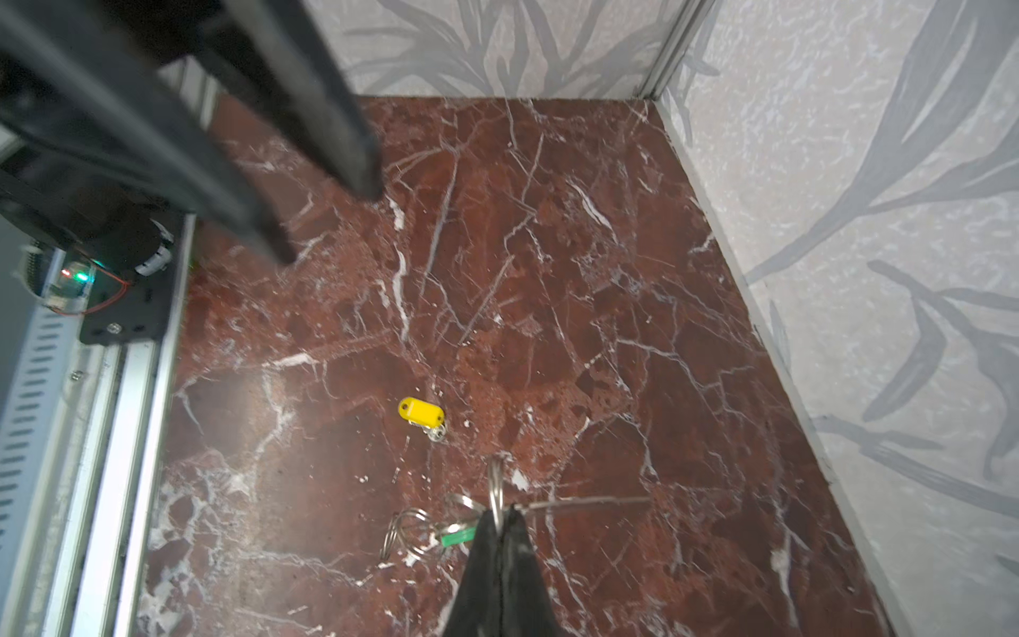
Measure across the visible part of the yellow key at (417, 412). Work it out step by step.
Real span ≈ 5.0 cm
Edge pixels: (399, 406), (444, 421)
Span in pixels = sqrt((444 - 399)^2 + (421 - 406)^2) = 47 px
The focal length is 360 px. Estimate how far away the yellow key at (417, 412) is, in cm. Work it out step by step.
Distance = focal length * real span / span in pixels = 360 * 5.0 / 47 = 38.3 cm
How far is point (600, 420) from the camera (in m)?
0.41
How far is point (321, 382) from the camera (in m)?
0.39
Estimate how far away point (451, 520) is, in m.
0.35
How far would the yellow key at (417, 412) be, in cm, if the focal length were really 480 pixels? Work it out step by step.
Distance = focal length * real span / span in pixels = 480 * 5.0 / 47 = 51.1 cm
